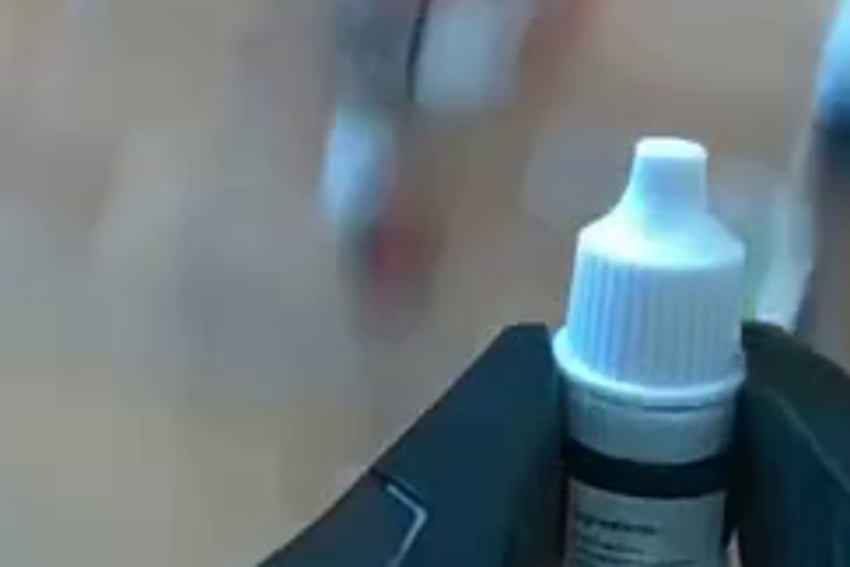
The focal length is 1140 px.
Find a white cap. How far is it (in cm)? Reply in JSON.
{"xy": [648, 351], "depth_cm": 9.2}
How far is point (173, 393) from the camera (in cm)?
29.9
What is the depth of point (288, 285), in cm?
30.1
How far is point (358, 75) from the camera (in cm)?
31.2
